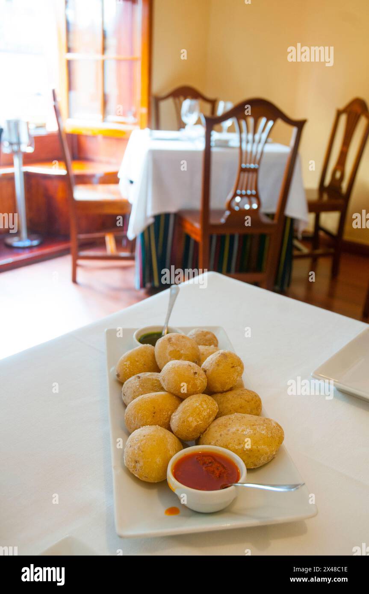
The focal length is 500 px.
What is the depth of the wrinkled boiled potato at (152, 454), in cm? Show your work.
Edges: (166, 429), (138, 480)
True span across the view ≈ 6.4 cm
Span in pixels = √((166 − 138)² + (480 − 429)²) = 58 px
Depth = focal length × true span / span in pixels = 500 × 6.4 / 58 = 55.2 cm
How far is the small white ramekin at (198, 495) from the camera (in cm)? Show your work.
Edges: (166, 479), (246, 479)
True span across the view ≈ 8.1 cm
Span in pixels = 246 − 166 = 80 px
Depth = focal length × true span / span in pixels = 500 × 8.1 / 80 = 50.6 cm
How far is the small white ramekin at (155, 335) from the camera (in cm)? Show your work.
Edges: (134, 340), (180, 330)
True span across the view ≈ 8.1 cm
Span in pixels = √((180 − 134)² + (340 − 330)²) = 47 px
Depth = focal length × true span / span in pixels = 500 × 8.1 / 47 = 86.2 cm
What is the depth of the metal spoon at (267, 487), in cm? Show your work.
Edges: (222, 486), (300, 488)
True span across the view ≈ 8.2 cm
Span in pixels = √((300 − 222)² + (488 − 486)²) = 78 px
Depth = focal length × true span / span in pixels = 500 × 8.2 / 78 = 52.6 cm
